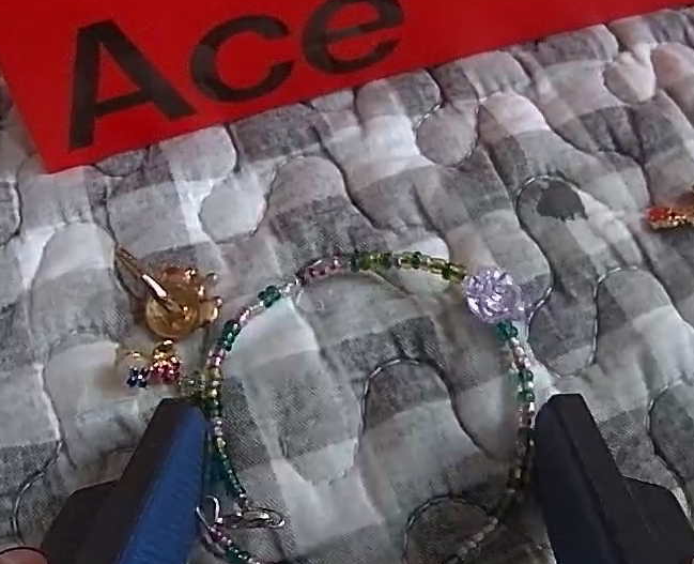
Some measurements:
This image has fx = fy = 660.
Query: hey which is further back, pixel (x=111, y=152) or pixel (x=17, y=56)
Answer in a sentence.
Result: Of the pair pixel (x=111, y=152) and pixel (x=17, y=56), the one farther out is pixel (x=111, y=152).
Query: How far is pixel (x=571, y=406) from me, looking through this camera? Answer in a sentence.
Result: The camera is separated from pixel (x=571, y=406) by 11.5 cm.
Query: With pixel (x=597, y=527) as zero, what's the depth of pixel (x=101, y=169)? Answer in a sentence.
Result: The depth gap between pixel (x=597, y=527) and the farther pixel (x=101, y=169) is 7.4 cm.
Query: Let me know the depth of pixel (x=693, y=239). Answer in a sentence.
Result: Pixel (x=693, y=239) lies at roughly 14.7 cm from the camera.
